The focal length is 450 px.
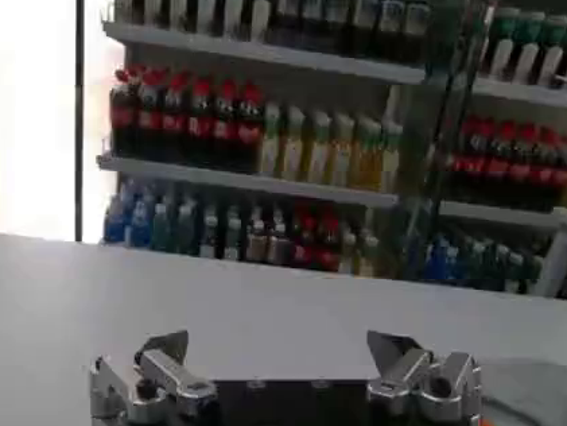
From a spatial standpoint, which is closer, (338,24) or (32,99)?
(338,24)

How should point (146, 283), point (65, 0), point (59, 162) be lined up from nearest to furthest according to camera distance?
point (146, 283), point (65, 0), point (59, 162)

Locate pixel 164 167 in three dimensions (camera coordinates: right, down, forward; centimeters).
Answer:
(-33.9, -12.8, 125.2)

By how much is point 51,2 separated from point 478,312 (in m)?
1.849

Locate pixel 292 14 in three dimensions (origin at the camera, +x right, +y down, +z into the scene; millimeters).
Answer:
(23, -538, 1230)

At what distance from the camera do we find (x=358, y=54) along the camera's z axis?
1.300 metres

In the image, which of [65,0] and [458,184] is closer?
[458,184]

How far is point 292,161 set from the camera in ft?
4.304

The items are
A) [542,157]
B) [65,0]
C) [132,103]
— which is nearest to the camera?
[132,103]

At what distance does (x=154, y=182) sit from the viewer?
4.935ft

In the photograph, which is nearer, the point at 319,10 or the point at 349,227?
the point at 319,10

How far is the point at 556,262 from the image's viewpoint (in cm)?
126.3

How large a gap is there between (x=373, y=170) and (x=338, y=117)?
186mm

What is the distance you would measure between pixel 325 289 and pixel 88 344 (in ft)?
0.936

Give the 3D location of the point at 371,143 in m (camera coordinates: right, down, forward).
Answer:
(0.252, -0.201, 1.326)

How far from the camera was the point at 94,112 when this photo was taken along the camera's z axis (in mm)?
1726

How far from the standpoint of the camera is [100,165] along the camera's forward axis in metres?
1.249

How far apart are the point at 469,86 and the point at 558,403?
0.934m

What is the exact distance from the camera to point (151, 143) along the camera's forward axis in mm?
1267

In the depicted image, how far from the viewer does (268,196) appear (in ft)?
5.102

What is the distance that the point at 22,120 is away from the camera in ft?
5.899

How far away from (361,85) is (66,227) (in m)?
1.401

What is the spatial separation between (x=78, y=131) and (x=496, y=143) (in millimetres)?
1186
